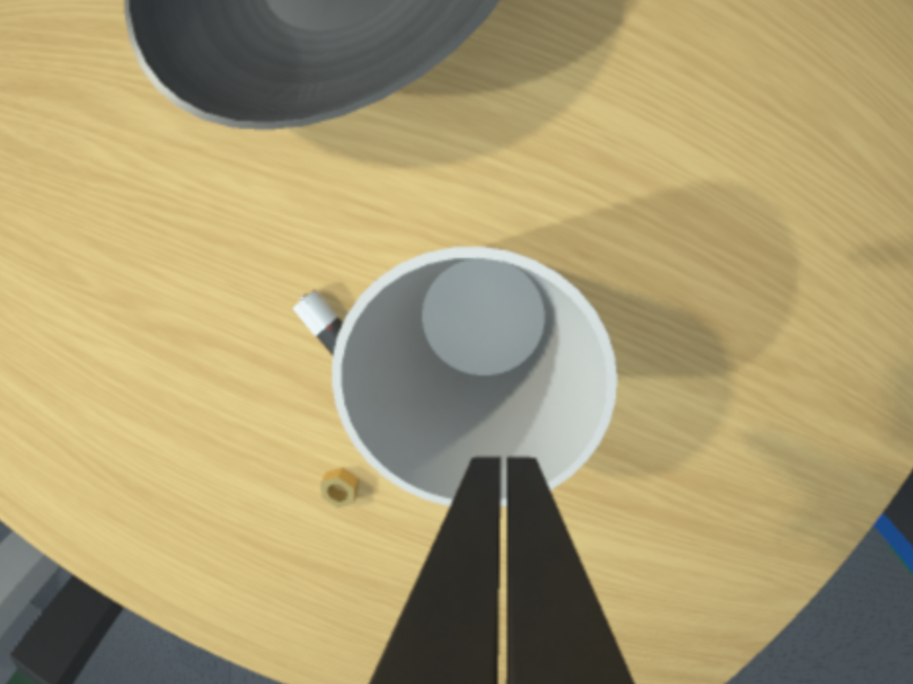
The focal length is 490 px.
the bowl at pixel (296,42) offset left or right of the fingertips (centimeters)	left 9
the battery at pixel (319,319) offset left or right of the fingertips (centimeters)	left 8
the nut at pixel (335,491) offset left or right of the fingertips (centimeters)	left 10
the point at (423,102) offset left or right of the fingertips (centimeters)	left 4
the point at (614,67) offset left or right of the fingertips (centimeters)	right 5
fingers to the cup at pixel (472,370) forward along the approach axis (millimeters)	129
